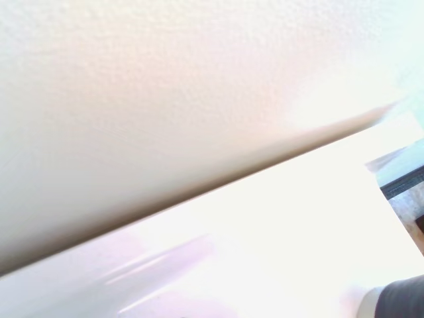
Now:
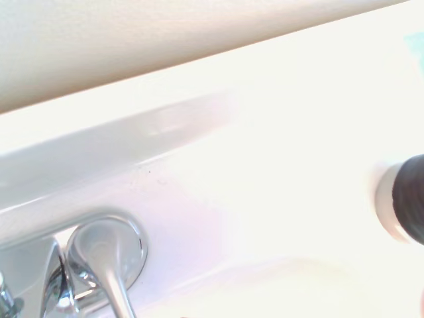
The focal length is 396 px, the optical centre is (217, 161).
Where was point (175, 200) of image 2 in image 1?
out of view
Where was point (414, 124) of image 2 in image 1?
[385, 242]
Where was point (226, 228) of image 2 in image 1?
out of view
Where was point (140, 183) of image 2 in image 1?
out of view
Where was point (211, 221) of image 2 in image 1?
out of view
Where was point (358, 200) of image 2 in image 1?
out of view
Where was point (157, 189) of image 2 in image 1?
out of view
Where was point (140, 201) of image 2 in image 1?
out of view
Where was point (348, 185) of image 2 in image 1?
out of view
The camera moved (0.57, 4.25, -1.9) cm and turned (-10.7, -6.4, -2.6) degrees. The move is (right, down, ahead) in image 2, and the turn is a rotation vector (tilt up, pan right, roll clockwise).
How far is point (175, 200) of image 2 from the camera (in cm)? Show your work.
Same point in image 1: out of view, so can't triangulate
Depth ≈ 26.7 cm
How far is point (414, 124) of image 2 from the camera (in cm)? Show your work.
Same point in image 1: (385, 242)
Lens distortion: small
With the camera's turn undone = (385, 242) rotated by (10.7, 6.4, 2.6) degrees = (433, 178)
Shift in y = 178 - 124 = 54 px
Pixels from centre = 178 - 161 = 17 px
Depth = (focal length × move down - pixels from centre × move ahead) / shift = (396 × 4.25 - 17 × (-1.9)) / 54 = (1683 - (-32.3)) / 54 = 1715.3 / 54 = 31.8 cm
